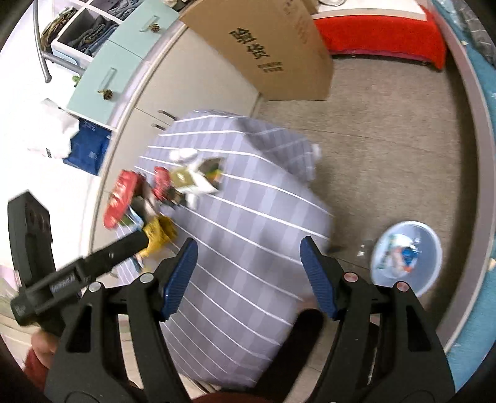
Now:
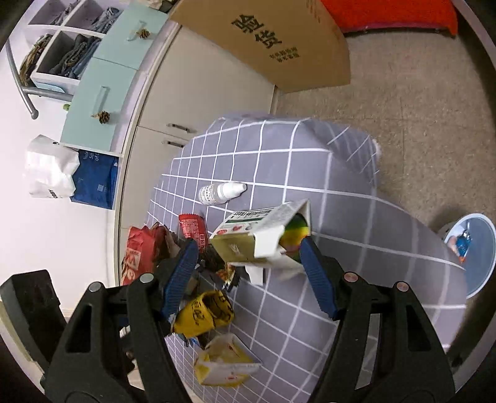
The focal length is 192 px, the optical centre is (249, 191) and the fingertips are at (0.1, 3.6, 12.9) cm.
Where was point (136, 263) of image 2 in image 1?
[120, 193]
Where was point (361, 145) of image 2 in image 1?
[292, 143]
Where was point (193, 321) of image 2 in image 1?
[148, 236]
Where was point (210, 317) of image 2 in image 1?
[160, 232]
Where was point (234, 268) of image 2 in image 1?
[181, 195]
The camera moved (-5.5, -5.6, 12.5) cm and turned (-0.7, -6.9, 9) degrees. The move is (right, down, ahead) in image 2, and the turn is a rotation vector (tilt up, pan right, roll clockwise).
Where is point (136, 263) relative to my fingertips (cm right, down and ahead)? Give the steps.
Same point in image 1: (120, 193)
Lens distortion: too large to triangulate
Estimated depth ~ 19.7 cm
Right of the camera ~ -14.1 cm
Down from the camera ~ 9.0 cm
From the fingertips = (right, down, depth) - fingertips = (-14.1, 9.0, 19.7) - (0.1, 3.6, 12.9) = (-14.2, 5.4, 6.8) cm
Between the fingers? no
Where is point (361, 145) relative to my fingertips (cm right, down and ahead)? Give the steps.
Same point in image 1: (292, 143)
Lens distortion: too large to triangulate
Estimated depth ~ 27.1 cm
Right of the camera ~ 18.5 cm
Down from the camera ~ -7.5 cm
From the fingertips = (right, down, depth) - fingertips = (18.5, -7.5, 27.1) - (0.1, 3.6, 12.9) = (18.4, -11.1, 14.2) cm
Between the fingers? no
